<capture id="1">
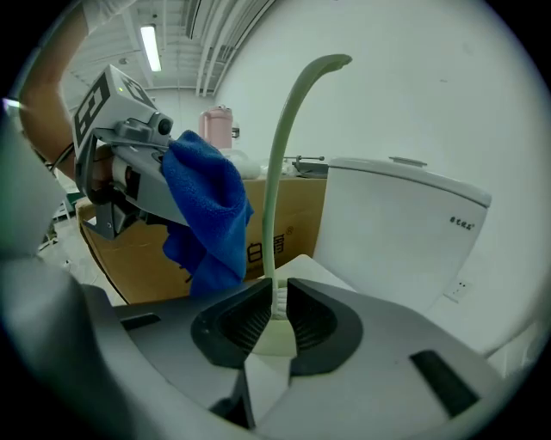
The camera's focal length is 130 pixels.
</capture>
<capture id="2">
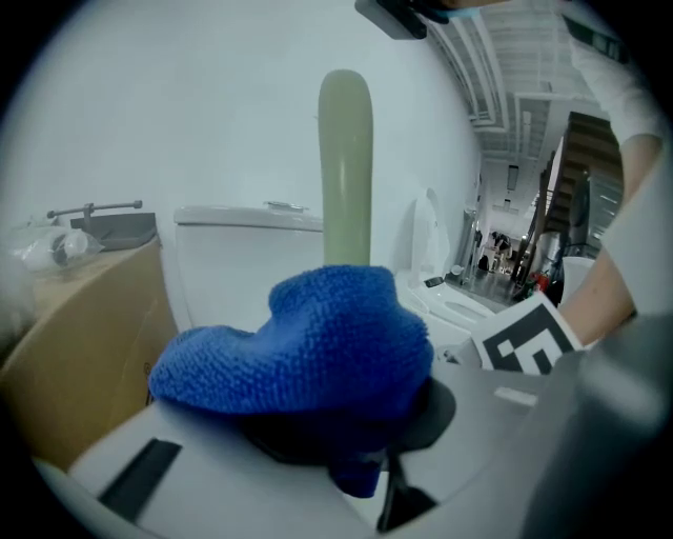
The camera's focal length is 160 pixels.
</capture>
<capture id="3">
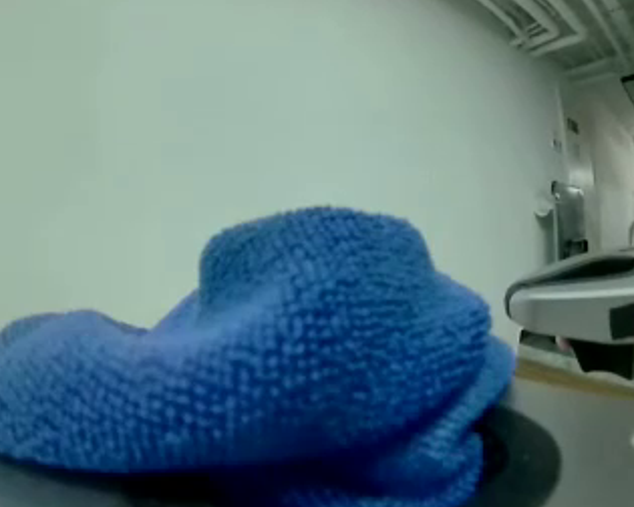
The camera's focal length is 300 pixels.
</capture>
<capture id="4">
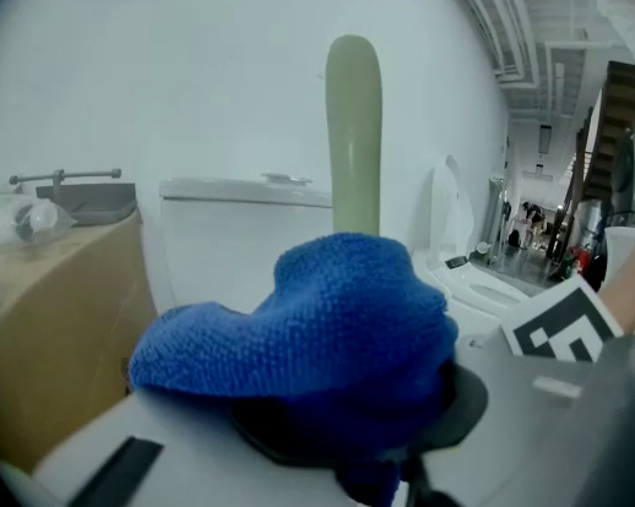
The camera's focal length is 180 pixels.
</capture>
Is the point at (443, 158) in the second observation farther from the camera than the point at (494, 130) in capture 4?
No

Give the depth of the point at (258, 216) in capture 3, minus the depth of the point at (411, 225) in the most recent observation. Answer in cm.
25.7

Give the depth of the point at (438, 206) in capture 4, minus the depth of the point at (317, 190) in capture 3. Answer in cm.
-46.5

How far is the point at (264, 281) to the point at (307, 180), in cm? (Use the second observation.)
37.3

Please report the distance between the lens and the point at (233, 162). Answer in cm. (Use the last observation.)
40.6

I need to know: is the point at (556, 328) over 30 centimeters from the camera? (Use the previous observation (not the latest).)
No

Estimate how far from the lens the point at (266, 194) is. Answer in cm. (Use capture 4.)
24.9

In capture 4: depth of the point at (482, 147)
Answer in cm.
107.7

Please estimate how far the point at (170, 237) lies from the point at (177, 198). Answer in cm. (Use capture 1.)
5.9

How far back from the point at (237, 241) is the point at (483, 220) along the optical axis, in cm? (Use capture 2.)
142.7

